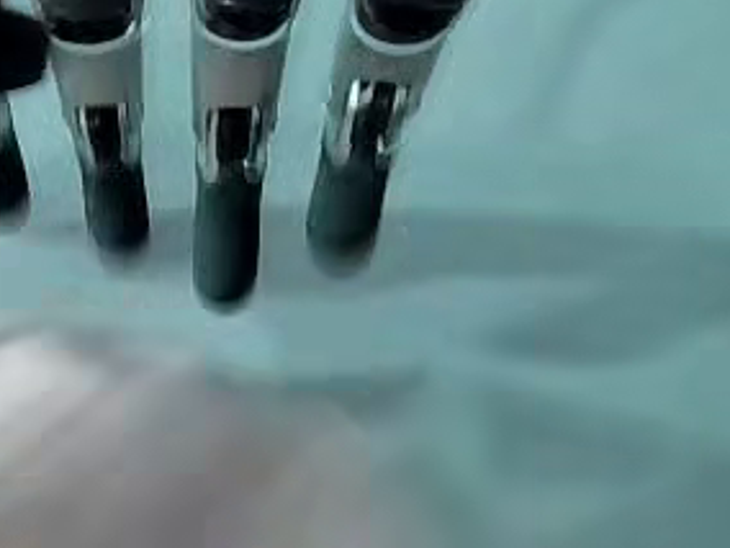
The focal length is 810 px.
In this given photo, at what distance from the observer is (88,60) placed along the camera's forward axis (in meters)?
0.13

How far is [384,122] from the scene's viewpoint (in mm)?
143

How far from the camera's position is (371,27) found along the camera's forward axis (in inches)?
4.81

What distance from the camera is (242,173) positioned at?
0.15 m
